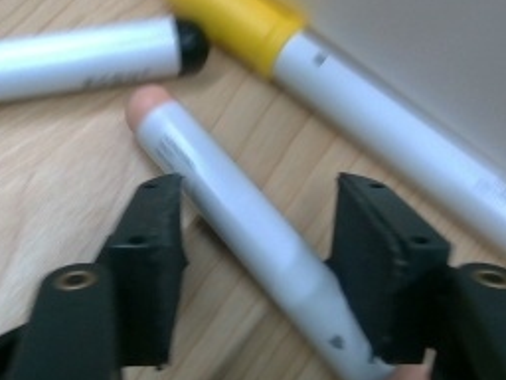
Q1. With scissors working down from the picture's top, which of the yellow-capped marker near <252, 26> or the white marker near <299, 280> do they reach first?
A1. the yellow-capped marker

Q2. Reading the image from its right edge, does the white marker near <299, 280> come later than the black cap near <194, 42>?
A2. no

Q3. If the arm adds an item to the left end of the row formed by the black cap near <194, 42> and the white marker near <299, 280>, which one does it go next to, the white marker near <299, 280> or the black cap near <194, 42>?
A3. the black cap

